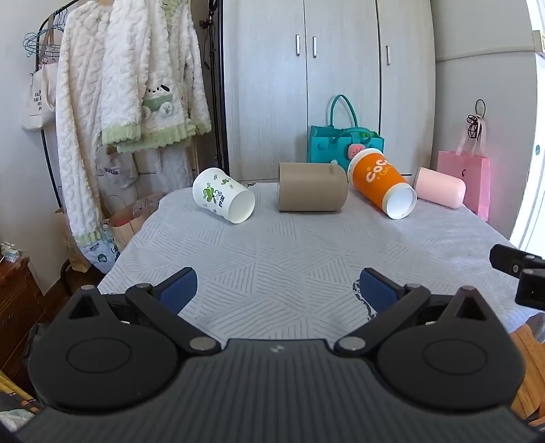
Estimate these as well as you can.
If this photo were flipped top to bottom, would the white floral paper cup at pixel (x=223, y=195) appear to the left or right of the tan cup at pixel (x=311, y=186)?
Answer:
left
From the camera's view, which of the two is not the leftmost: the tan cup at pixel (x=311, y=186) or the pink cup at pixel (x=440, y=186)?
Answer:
the pink cup
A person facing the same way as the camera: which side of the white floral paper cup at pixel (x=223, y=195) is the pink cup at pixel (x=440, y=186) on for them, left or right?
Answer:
right
